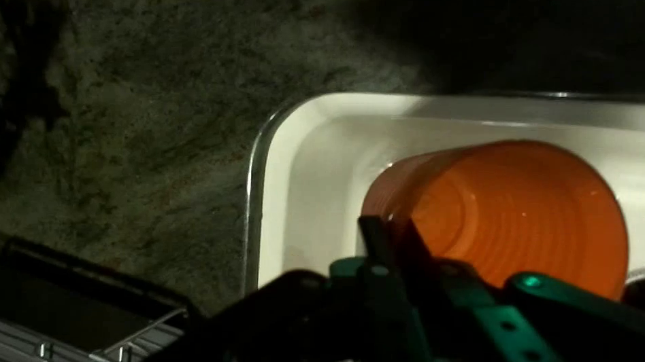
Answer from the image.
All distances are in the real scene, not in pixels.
- pixel (611, 316) to pixel (371, 39) dist: 0.292 m
- closer one (pixel (454, 109), pixel (611, 316)): pixel (611, 316)
- distance camera to pixel (328, 5): 0.377 m
- pixel (358, 261) vs pixel (371, 39) closest: pixel (358, 261)
- distance pixel (328, 5) to pixel (136, 324): 0.285 m
